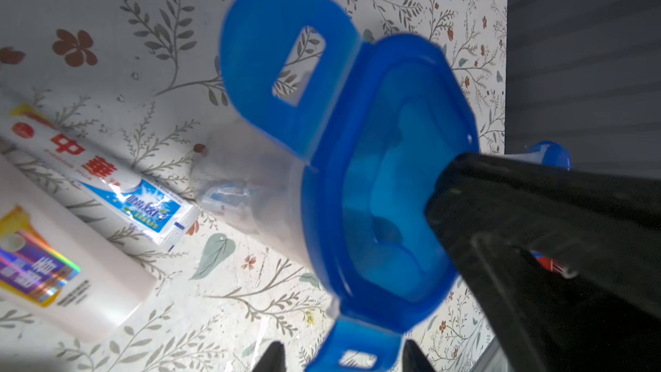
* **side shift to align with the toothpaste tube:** Left: 10.7 centimeters
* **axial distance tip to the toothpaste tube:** 7.0 centimeters
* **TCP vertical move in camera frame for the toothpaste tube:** Up
